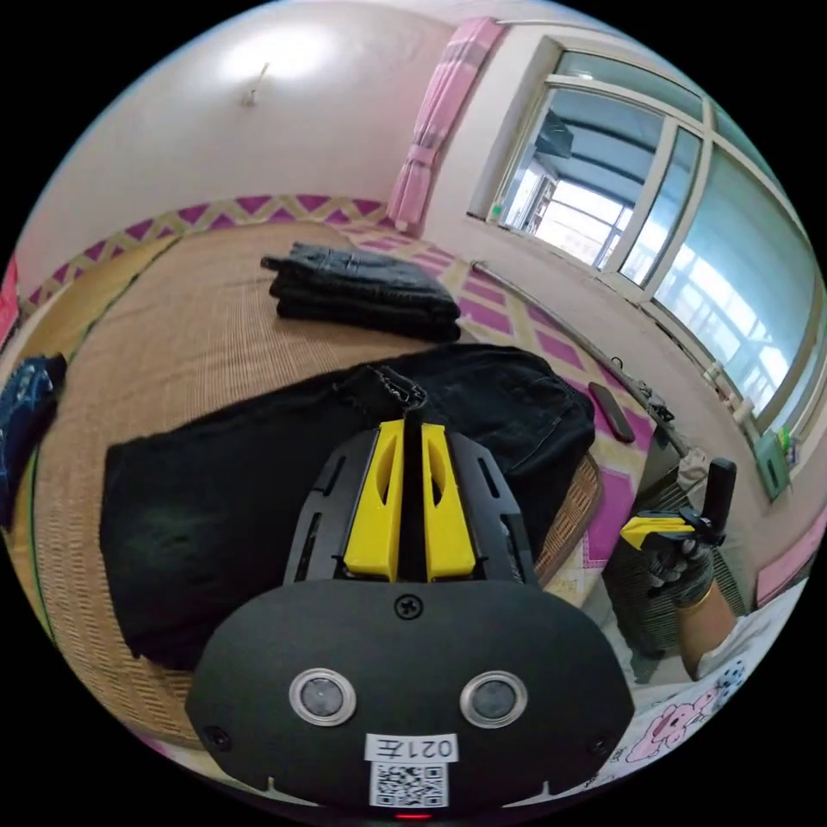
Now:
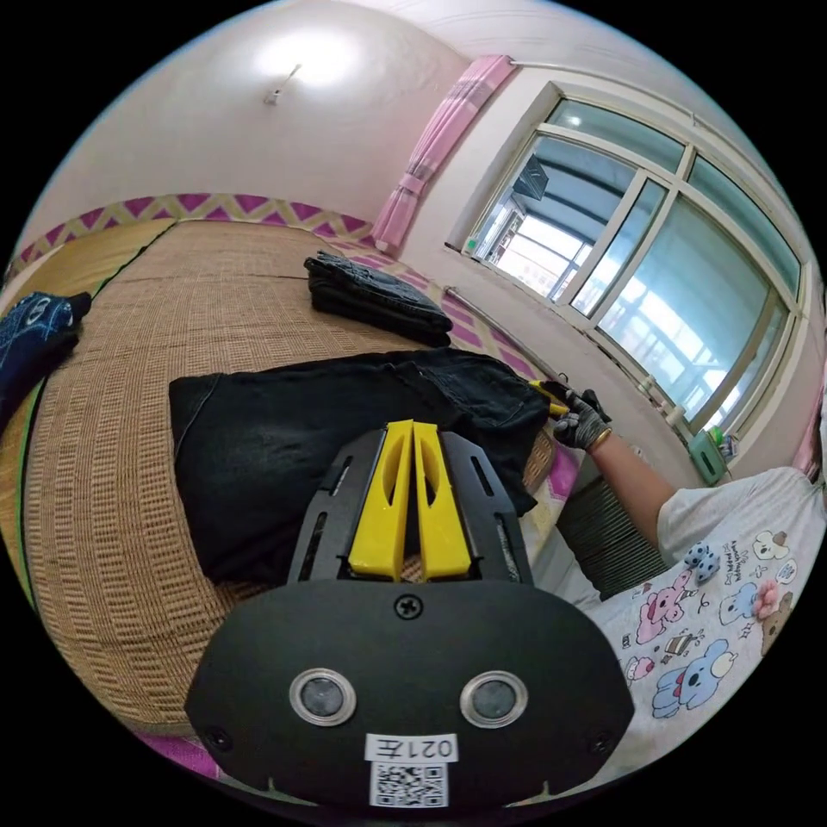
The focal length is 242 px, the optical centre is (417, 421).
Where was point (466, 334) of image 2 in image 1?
[493, 318]
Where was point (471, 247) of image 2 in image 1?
[497, 214]
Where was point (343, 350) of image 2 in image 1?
[296, 371]
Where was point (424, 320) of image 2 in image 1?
[420, 308]
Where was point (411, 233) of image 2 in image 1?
[430, 208]
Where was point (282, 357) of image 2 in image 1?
[221, 396]
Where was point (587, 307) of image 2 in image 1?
[638, 275]
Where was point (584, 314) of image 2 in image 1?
[636, 284]
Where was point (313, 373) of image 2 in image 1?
[238, 421]
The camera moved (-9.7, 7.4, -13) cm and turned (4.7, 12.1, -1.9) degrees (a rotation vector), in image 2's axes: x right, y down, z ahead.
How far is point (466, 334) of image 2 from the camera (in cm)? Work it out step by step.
Same point in image 1: (493, 318)
Lens distortion: too large to triangulate
Depth ≈ 86.9 cm
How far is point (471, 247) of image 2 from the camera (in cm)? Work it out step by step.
Same point in image 1: (497, 214)
Lens distortion: too large to triangulate
Depth ≈ 130.2 cm
